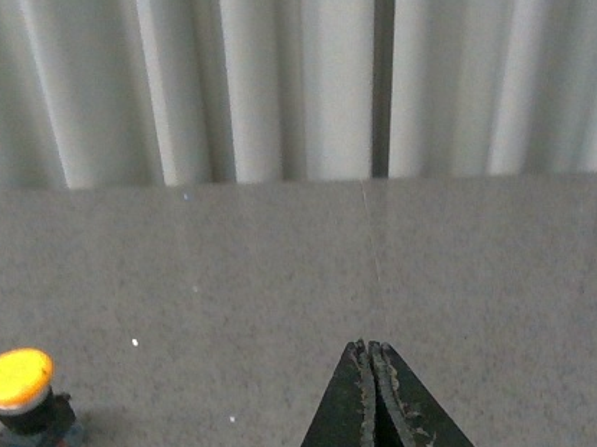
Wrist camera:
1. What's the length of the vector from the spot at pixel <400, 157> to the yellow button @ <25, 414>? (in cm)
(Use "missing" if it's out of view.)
48.6
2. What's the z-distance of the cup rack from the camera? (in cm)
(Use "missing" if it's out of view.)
missing
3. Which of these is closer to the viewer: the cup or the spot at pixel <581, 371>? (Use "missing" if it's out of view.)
missing
